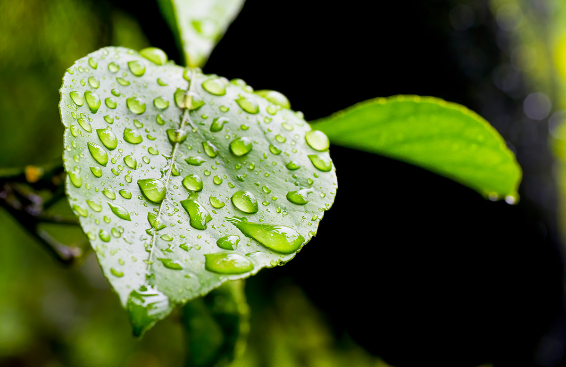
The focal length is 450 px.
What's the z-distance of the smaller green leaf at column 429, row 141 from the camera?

Around 9.4 centimeters.

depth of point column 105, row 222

Around 5.3 centimeters.

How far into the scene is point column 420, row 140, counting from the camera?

Around 9.4 centimeters.

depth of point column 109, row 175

Around 5.9 centimeters.

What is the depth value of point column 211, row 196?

Around 6.3 centimeters.

